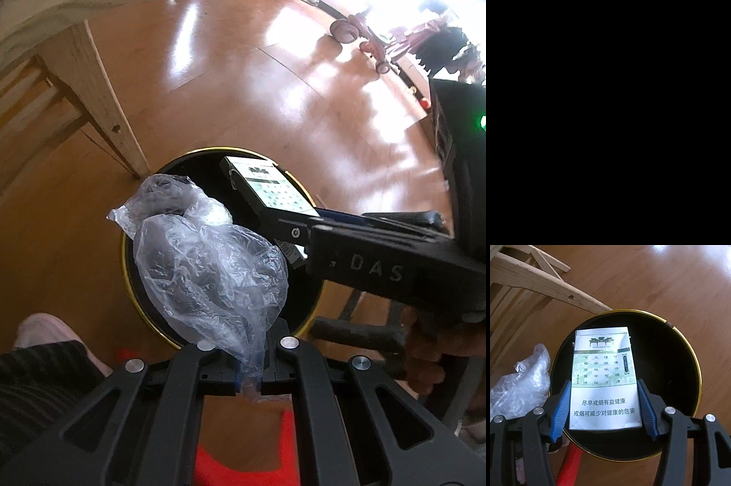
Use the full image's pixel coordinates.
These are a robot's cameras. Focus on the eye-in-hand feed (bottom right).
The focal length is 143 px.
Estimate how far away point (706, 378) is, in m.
0.387
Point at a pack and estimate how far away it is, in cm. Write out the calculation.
Pixel: (605, 378)
Edge pixels: (571, 381), (636, 377)
Size in pixels = √((636 - 571)² + (381 - 377)²) = 65 px
Physical size ≈ 5.9 cm
Distance from the camera = focal length · physical size / size in pixels = 143 · 5.9 / 65 = 13.0 cm
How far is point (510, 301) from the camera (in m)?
0.373
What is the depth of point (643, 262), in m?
0.540
